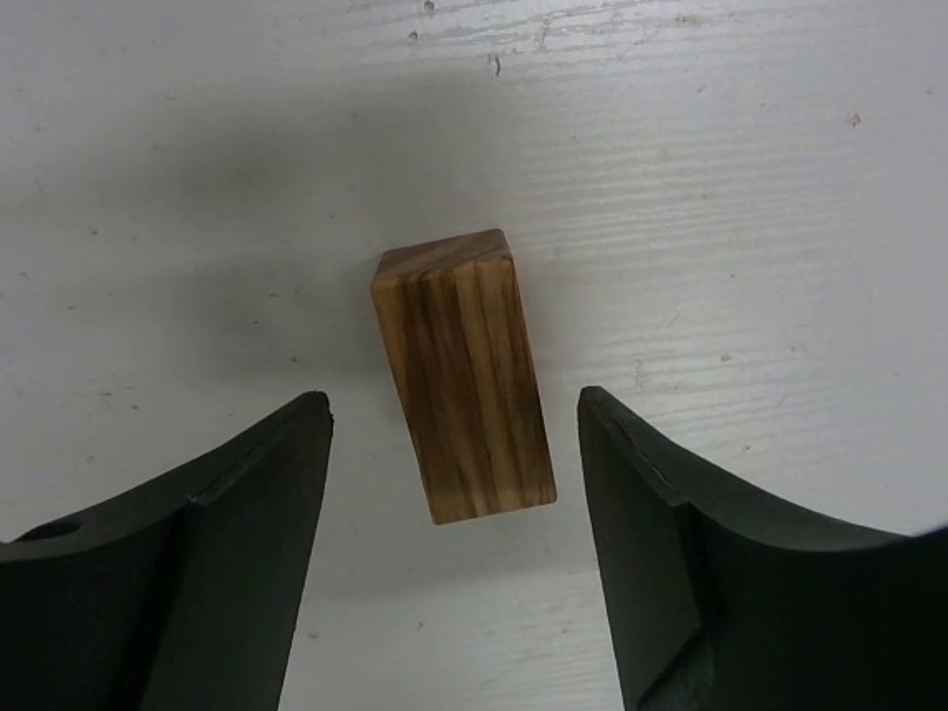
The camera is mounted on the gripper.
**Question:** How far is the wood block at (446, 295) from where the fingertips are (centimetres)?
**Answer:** 2.8 cm.

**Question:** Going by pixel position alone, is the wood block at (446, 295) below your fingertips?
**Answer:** No.

